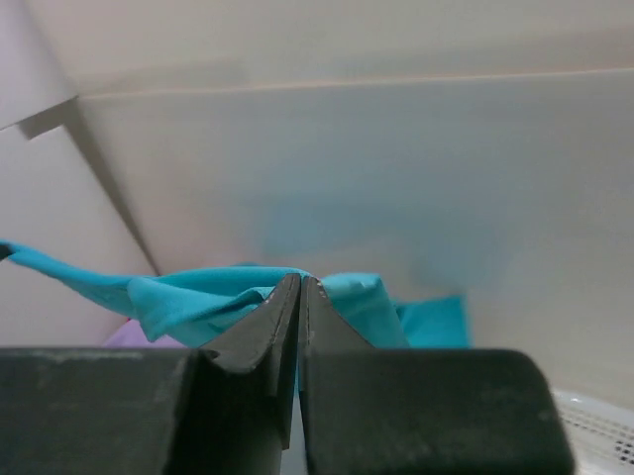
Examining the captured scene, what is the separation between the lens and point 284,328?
99mm

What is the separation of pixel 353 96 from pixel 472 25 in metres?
0.149

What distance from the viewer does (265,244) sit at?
0.723m

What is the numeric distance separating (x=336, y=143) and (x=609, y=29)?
30.1 cm

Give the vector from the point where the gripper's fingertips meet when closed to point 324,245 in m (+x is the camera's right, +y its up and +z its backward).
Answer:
(0.018, 0.012, -0.501)

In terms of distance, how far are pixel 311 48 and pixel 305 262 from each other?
14.02 inches

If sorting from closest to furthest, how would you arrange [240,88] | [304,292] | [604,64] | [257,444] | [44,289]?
1. [257,444]
2. [304,292]
3. [604,64]
4. [240,88]
5. [44,289]

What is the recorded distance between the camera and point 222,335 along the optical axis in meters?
0.089

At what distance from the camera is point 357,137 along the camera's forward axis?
0.503 m

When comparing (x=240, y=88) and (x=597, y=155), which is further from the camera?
(x=240, y=88)

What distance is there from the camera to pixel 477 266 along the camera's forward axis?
53.4cm

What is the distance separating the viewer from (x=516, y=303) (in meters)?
0.538

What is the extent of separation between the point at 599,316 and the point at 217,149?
1.961ft

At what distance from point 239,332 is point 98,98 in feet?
2.557

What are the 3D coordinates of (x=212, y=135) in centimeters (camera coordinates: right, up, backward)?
(-16.9, 17.4, -62.2)

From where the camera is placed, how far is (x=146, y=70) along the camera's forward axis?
0.617 meters

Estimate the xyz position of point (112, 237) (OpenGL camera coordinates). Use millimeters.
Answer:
(-488, 15, -918)

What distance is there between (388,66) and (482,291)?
0.333 meters

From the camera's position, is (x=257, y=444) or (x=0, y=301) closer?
(x=257, y=444)

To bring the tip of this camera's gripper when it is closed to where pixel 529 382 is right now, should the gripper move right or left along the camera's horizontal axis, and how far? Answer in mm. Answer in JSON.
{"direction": "right", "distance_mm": 25}

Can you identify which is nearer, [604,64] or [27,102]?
[604,64]

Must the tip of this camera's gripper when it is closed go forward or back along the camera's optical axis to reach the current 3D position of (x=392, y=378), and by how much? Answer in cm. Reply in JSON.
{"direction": "back", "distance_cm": 11.6}

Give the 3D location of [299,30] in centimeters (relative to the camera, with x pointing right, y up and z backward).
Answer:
(-2.1, 25.6, -46.2)

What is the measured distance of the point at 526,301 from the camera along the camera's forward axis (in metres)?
0.528

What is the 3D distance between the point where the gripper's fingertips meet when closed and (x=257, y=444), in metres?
0.082

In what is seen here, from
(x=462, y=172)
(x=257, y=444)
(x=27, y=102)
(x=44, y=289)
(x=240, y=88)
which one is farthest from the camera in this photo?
(x=44, y=289)

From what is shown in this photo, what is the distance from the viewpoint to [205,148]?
25.51 inches
